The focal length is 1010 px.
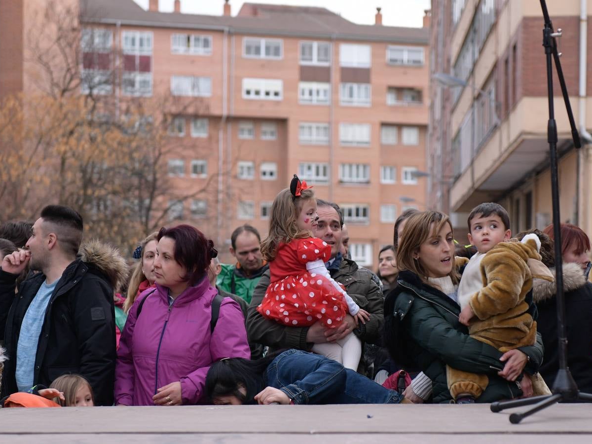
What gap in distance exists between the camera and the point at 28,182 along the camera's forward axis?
32.9m

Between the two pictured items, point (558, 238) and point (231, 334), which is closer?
point (558, 238)

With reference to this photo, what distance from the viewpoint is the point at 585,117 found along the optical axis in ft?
78.6

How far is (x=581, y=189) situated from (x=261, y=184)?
56.6 meters

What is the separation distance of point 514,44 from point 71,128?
15.3m

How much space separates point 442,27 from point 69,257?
141 ft

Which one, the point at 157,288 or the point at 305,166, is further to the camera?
the point at 305,166

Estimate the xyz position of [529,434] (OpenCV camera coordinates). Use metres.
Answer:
(0.99, 0.90, 4.28)

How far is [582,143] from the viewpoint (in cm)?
2427

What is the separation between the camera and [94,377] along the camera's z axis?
6298 mm

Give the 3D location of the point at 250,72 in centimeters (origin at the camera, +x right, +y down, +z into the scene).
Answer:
(-345, -1143, 7784)

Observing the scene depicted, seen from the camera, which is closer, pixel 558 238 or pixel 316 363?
pixel 558 238

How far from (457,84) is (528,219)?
4782 mm

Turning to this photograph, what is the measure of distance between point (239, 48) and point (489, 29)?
50058 mm

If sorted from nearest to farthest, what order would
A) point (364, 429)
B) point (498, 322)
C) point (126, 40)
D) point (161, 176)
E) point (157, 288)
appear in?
point (364, 429) → point (498, 322) → point (157, 288) → point (161, 176) → point (126, 40)

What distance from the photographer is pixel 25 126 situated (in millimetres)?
33307

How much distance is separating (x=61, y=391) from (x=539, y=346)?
2846mm

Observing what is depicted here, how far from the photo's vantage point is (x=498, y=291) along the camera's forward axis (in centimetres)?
526

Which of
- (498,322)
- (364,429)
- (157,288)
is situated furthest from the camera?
(157,288)

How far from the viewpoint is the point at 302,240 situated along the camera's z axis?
6.56m

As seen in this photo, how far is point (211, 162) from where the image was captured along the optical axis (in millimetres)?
78632

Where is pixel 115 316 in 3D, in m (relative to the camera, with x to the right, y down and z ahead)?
(-1.19, 0.63, 6.72)

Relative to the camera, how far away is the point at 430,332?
561 cm
